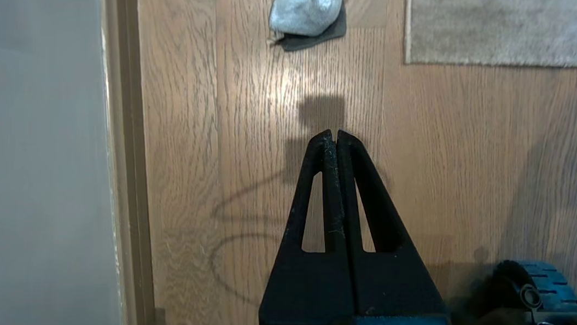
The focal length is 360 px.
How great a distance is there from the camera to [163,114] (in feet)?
1.834

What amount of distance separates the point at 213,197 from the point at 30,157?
265 millimetres

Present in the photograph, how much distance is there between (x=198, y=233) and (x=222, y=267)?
71 mm

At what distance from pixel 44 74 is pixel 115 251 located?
0.264 m

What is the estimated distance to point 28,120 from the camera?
0.352m

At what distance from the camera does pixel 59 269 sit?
41.0cm

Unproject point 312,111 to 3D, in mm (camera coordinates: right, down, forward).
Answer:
(37, -77, 550)

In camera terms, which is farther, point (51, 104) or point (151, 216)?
point (151, 216)

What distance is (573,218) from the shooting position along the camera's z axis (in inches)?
21.89

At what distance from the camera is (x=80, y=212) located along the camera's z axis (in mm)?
443

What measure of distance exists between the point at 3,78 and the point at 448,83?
0.536 metres

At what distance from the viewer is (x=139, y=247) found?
0.564 metres

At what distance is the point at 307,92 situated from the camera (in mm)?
545

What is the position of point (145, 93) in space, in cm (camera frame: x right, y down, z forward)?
(-21.7, -10.4, 55.4)

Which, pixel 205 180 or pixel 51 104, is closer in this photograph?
pixel 51 104

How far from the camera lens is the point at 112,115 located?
492 mm

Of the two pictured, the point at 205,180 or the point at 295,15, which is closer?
the point at 295,15

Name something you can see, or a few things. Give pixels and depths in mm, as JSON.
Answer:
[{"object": "cloth", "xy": [309, 3], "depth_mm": 428}]
